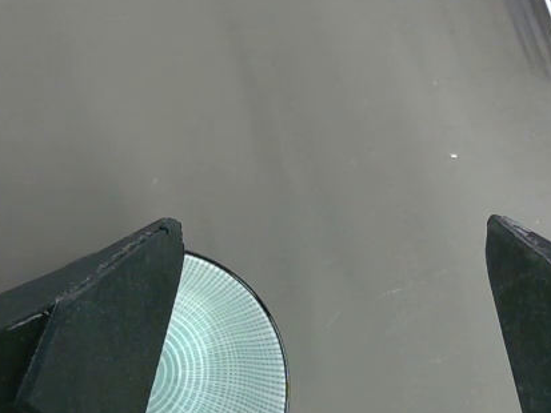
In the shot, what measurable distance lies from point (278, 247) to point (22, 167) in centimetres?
13.2

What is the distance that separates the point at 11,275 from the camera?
255mm

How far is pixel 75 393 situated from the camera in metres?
0.096

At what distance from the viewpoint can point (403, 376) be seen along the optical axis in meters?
0.285

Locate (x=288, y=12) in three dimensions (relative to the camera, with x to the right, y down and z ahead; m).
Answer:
(0.008, -0.118, 0.309)

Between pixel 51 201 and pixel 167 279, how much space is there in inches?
5.80

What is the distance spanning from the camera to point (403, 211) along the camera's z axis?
0.302 meters

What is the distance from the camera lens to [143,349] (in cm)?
12.7

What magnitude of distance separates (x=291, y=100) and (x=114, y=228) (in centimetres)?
11.8

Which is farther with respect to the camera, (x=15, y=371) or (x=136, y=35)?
(x=136, y=35)

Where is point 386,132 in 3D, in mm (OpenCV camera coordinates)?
(67, -45, 309)

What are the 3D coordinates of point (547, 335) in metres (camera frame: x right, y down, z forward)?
(0.055, 0.026, 0.102)

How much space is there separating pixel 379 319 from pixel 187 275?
0.118m

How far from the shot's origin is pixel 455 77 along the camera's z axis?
32.8 centimetres

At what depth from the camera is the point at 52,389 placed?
0.089 m

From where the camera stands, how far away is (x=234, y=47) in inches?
11.72

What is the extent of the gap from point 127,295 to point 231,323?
0.393ft

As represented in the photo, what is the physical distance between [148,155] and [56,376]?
197 mm

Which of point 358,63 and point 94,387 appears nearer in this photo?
point 94,387

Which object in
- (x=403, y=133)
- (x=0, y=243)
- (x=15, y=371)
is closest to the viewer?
(x=15, y=371)

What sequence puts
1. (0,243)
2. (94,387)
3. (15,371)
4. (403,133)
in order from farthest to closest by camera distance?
(403,133) → (0,243) → (94,387) → (15,371)

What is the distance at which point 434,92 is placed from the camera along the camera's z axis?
32.2cm

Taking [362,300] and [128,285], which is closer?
[128,285]
